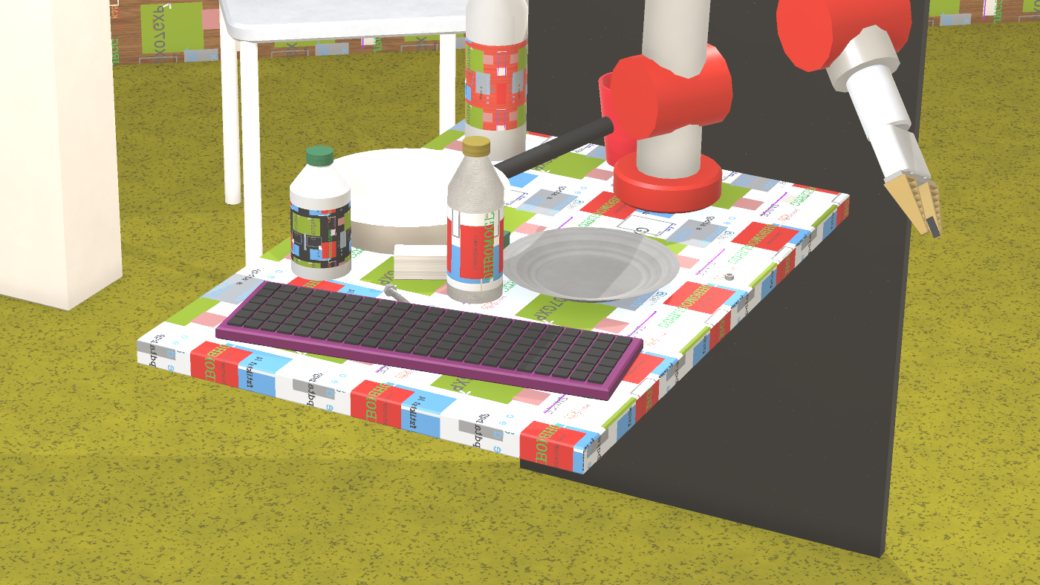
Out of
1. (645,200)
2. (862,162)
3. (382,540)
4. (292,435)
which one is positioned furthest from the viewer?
(292,435)

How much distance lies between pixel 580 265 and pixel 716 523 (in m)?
0.82

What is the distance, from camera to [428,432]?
278.1cm

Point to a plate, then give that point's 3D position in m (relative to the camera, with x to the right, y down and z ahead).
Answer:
(589, 263), at (0.078, -0.032, 3.098)

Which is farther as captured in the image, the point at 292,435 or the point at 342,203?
the point at 292,435

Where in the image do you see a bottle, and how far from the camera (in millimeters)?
[320,219], 3023 millimeters

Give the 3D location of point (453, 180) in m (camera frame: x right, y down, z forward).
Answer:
(-0.072, -0.121, 2.970)

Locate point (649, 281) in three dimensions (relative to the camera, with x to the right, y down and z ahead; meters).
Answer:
(0.144, -0.012, 3.044)

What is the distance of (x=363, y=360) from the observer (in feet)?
9.40

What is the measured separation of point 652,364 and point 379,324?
0.29 meters

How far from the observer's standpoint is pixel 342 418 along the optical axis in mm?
4074

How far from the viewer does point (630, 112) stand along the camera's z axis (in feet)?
10.61

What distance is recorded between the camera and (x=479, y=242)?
2.98 metres

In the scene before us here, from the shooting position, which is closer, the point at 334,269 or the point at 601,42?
the point at 334,269

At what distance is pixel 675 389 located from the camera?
148.52 inches

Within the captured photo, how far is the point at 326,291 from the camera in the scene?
298.8 cm

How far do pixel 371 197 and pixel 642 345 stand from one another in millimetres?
505

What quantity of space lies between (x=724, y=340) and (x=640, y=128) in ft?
1.86

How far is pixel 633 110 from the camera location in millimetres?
3226
